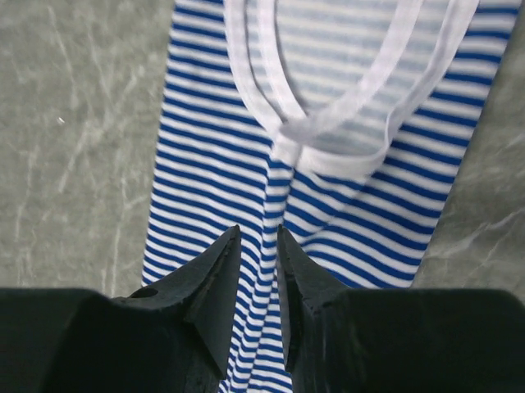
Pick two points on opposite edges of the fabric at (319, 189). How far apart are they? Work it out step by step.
True size ≈ 19.4 cm
Edge pixels: (154, 171), (443, 204)
Apparent size = √((443 − 154)² + (204 − 171)²) = 291 px
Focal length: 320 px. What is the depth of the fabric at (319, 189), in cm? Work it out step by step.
Depth = focal length × true size ÷ apparent size = 320 × 19.4 ÷ 291 = 21.3 cm
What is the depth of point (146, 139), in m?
0.249
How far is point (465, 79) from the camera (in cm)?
15.9
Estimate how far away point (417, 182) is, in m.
0.176
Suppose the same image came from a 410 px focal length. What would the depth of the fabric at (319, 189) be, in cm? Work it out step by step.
Depth = focal length × true size ÷ apparent size = 410 × 19.4 ÷ 291 = 27.3 cm
